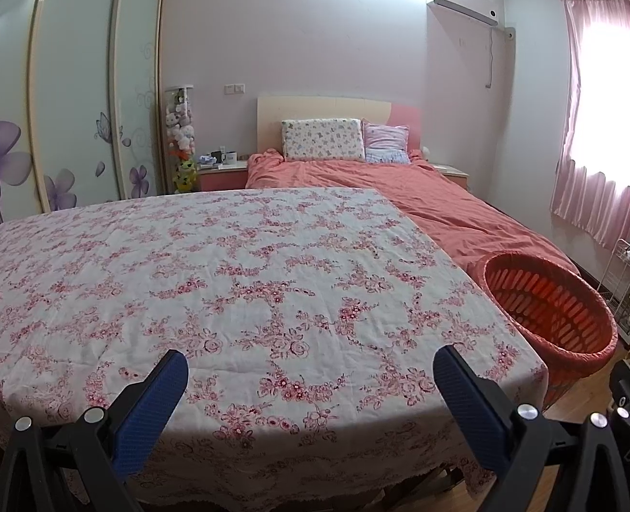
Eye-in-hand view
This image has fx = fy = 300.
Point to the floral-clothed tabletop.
(216, 290)
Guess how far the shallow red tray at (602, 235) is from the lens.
I can't see the shallow red tray here.
